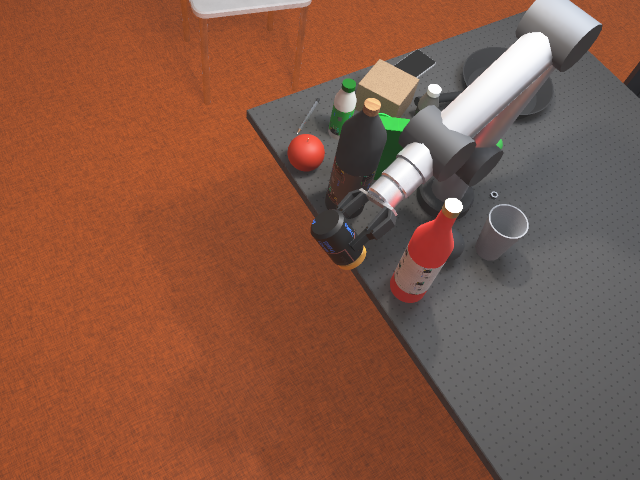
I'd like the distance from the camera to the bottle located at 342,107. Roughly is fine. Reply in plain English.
Maybe 1.3 metres.
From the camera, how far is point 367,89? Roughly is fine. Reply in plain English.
Approximately 1.4 metres.
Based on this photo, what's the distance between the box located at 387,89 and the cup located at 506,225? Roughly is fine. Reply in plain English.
They're about 0.4 metres apart.
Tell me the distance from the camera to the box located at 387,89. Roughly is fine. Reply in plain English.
It's roughly 1.4 metres from the lens.
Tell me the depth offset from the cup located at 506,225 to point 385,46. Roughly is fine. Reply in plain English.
Close to 1.5 metres.
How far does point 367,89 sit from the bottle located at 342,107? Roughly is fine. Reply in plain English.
Roughly 0.1 metres.
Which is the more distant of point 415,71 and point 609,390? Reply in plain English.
Point 415,71 is more distant.
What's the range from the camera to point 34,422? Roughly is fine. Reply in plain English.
Somewhere near 1.7 metres.
